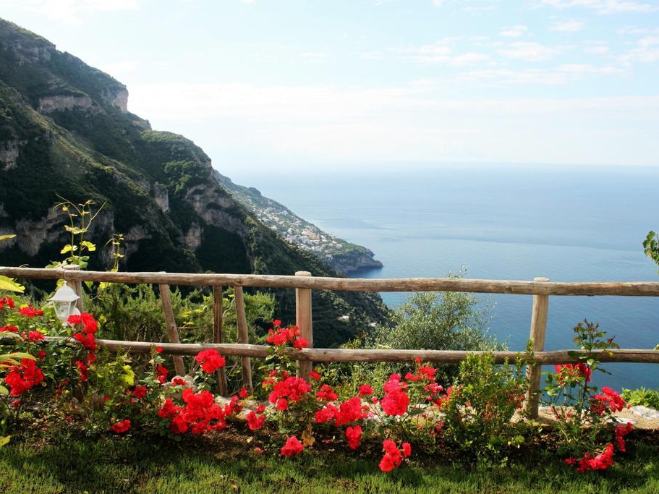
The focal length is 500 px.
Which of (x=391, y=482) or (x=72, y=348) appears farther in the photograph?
(x=72, y=348)

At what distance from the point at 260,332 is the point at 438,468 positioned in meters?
4.58

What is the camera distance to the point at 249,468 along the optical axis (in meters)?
3.48

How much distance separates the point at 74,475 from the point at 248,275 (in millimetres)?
1791

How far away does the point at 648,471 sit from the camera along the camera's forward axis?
11.4 ft

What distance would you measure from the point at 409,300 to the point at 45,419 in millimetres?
8527

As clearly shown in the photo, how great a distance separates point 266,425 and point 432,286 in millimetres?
1744

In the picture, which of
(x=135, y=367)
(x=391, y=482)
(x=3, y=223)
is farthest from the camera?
(x=3, y=223)

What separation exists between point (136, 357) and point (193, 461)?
209 centimetres

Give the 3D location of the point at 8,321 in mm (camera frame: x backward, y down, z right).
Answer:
(-4187, 616, -2651)

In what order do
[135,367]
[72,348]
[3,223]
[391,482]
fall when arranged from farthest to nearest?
[3,223], [135,367], [72,348], [391,482]

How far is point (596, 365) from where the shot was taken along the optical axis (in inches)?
150

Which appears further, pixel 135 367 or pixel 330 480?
pixel 135 367

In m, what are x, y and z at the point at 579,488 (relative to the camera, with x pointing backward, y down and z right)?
(-3.29, 1.62, 1.68)

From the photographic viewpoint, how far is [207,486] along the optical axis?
3.26 m

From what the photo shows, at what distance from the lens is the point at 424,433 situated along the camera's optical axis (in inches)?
147

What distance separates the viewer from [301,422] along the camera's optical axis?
386cm

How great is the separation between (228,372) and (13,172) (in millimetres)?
67152

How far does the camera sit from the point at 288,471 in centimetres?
344

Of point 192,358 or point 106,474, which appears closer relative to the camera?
point 106,474

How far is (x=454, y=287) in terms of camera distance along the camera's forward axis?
157 inches

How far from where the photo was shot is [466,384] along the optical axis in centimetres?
382

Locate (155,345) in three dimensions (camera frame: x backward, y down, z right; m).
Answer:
(-4.31, 0.84, -1.49)
